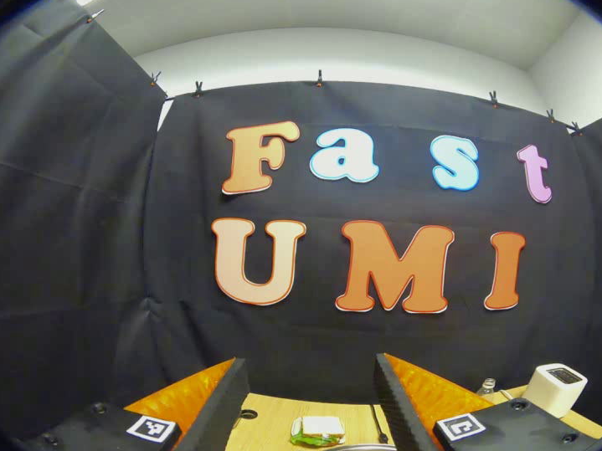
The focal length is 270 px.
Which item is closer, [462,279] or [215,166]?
[462,279]

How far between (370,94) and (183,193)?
815 mm

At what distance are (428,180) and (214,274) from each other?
2.618 ft

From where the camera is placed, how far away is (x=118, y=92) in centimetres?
65.5

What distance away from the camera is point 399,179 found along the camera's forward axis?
0.822 m

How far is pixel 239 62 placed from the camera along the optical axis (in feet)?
4.298

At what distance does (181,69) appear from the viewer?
1.414 m

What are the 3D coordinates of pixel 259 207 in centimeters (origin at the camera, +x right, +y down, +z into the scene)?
(-13.7, -6.9, 86.9)

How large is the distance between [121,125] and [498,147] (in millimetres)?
1373

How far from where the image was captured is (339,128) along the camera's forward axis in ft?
2.869

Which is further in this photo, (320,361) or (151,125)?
(151,125)

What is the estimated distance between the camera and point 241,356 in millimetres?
796

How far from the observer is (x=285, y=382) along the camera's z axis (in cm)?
75.5

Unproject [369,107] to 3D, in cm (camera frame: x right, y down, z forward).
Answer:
(25.1, -50.0, 88.3)

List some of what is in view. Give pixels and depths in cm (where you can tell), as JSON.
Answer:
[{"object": "thin dark rod", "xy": [381, 435], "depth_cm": 46.7}, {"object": "sandwich", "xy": [317, 429], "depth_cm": 47.7}, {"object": "white box", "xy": [556, 387]}]

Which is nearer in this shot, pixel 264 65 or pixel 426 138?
pixel 426 138

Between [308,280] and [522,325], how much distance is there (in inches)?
31.57

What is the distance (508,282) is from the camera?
0.682 metres
